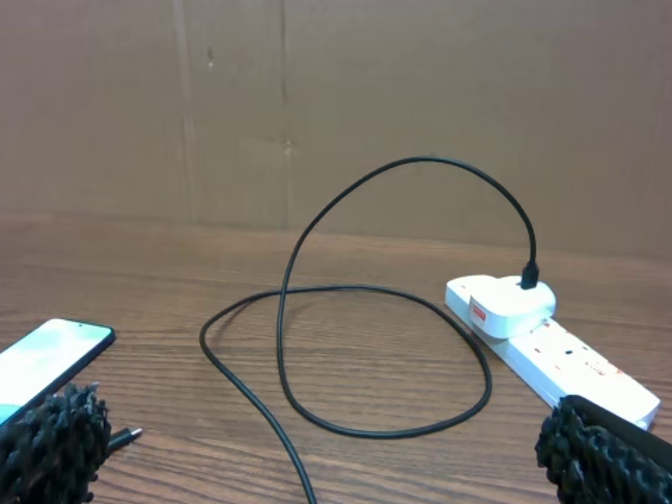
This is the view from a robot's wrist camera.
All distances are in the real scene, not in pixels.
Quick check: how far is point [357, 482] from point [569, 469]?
approximately 0.225 m
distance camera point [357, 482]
approximately 0.288 m
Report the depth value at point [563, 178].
approximately 0.564 m
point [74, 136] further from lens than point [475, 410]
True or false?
true
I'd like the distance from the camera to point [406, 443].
approximately 0.315 m
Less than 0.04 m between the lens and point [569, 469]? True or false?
false
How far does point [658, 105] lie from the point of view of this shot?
approximately 0.515 m
